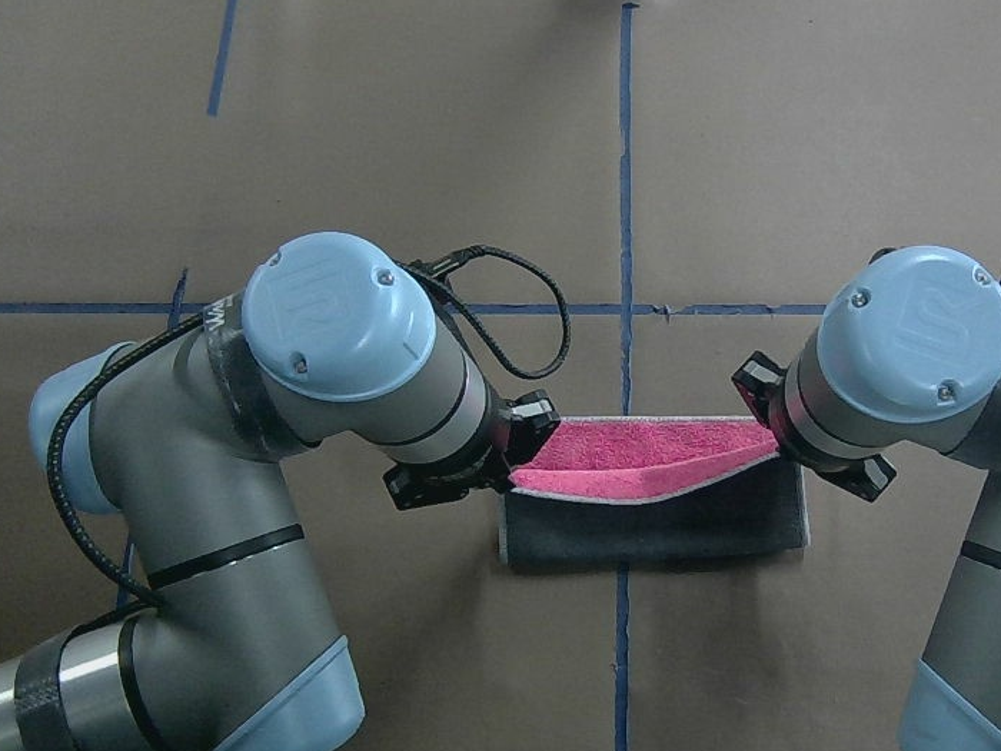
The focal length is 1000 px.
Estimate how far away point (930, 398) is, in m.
0.425
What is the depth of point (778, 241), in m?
0.927
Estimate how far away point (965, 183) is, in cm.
94.3
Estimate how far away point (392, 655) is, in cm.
79.0
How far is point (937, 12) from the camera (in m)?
1.021
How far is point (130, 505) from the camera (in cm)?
47.1
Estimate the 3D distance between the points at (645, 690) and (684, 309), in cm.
33.3
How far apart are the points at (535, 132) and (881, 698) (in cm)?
60.1
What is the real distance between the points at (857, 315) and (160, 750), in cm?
37.8
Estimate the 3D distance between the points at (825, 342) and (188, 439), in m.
0.301
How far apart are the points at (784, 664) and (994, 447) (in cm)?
38.0
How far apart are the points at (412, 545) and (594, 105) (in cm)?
46.2
